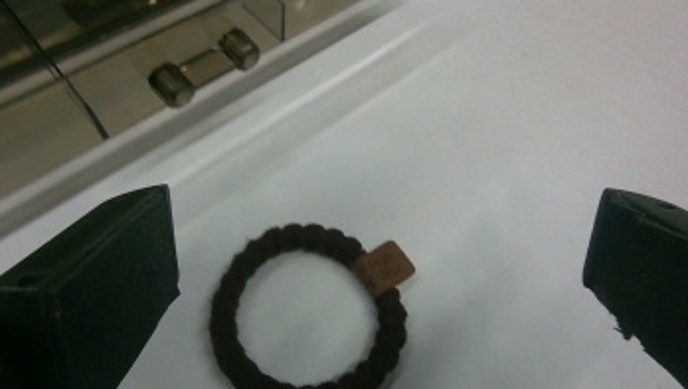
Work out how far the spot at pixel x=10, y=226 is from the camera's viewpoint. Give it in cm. 14.2 cm.
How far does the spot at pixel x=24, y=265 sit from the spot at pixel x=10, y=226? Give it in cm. 10.3 cm.
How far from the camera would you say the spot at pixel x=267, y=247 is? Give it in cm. 14.1 cm.
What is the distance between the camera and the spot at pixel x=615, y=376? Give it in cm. 13.0 cm.
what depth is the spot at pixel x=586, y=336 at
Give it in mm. 135 mm.
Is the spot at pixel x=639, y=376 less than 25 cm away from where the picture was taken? Yes.
